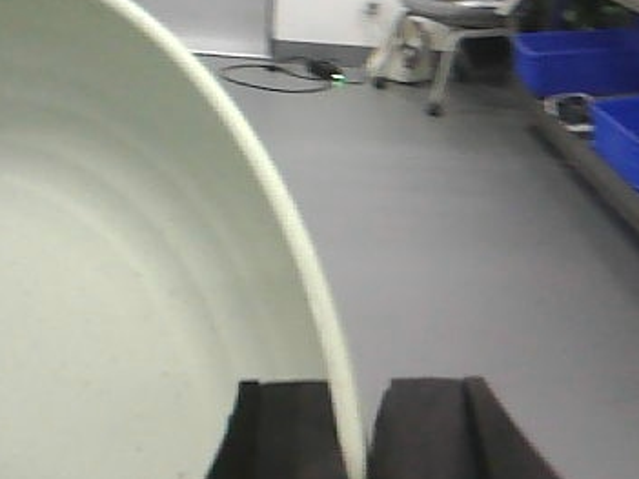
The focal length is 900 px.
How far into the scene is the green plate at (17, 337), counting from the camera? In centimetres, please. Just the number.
17.1
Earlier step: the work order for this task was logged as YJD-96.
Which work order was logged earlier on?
The work order logged earlier was YJD-96.
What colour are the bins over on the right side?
Blue
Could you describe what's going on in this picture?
A large, pale green, round dish-like object fills the left side, right in front of the dark gripper fingers at the bottom. Behind it is a smooth grey floor, with a cable and the legs of some wheeled furniture at the back. Blue bins sit along the right edge.
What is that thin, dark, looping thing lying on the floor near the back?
It looks like a black cable.
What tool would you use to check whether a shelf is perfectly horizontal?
A spirit level
